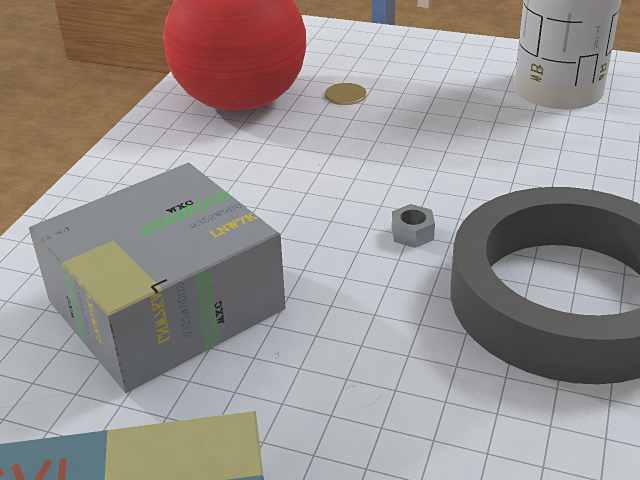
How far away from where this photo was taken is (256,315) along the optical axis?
37.7 centimetres

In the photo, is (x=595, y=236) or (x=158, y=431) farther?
(x=595, y=236)

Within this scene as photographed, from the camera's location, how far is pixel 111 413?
1.123ft

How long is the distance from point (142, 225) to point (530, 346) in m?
0.164

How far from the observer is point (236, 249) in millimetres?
353

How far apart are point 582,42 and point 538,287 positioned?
17.3cm

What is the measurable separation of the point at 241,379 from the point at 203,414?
0.022 metres

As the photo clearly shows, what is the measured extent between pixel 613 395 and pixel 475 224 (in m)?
0.095

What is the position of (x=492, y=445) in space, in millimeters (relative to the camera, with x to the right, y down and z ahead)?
(63, 75, 325)

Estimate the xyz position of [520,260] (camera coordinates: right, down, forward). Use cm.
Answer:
(9.3, 0.9, 41.0)

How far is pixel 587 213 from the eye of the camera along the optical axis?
40.5cm

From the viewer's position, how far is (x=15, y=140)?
2324 mm

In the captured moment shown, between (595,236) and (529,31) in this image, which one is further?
(529,31)

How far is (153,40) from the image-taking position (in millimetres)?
2555

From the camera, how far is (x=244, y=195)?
0.459m

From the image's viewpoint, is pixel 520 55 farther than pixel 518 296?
Yes

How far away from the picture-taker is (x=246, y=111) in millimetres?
530
